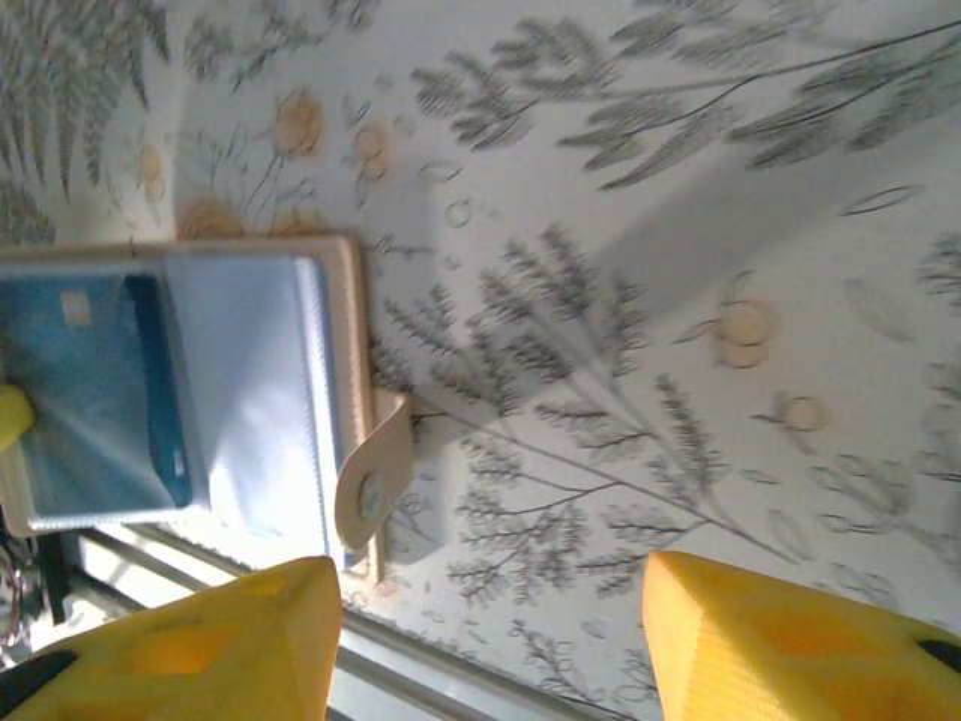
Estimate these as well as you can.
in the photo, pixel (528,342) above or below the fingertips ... Above.
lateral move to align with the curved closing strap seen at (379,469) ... 26 millimeters to the left.
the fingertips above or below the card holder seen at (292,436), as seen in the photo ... Below.
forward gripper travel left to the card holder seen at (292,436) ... 81 millimeters.
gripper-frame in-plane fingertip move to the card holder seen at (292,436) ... 59 millimeters to the left, 24 millimeters down.
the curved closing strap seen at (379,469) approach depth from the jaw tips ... 44 millimeters.
